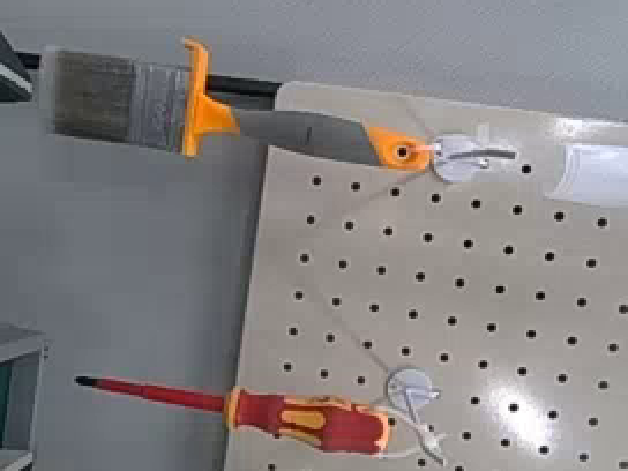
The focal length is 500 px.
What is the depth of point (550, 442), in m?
0.375
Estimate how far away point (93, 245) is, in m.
0.435
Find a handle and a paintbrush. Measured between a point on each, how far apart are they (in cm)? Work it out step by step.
Handle: at (338, 425), depth: about 29.8 cm
Paintbrush: at (114, 98), depth: about 29.2 cm
Gap across the image: about 23.4 cm
Depth gap = 29.8 - 29.2 = 0.6 cm
Straight-line distance = sqrt(gap across the image^2 + depth gap^2) = sqrt(23.4^2 + 0.6^2) = 23.4 cm
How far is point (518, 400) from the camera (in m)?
0.374
